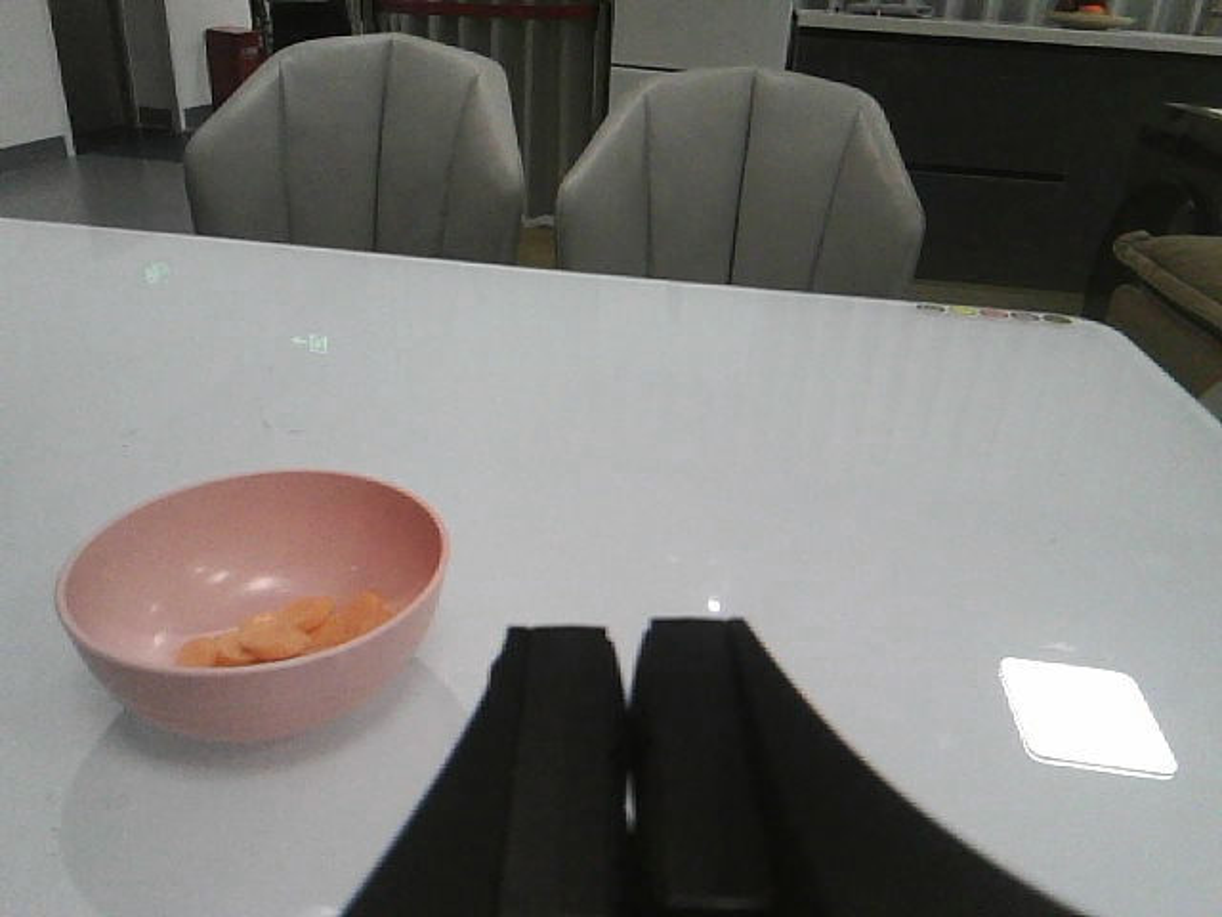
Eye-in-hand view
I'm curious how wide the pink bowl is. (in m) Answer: 0.126 metres
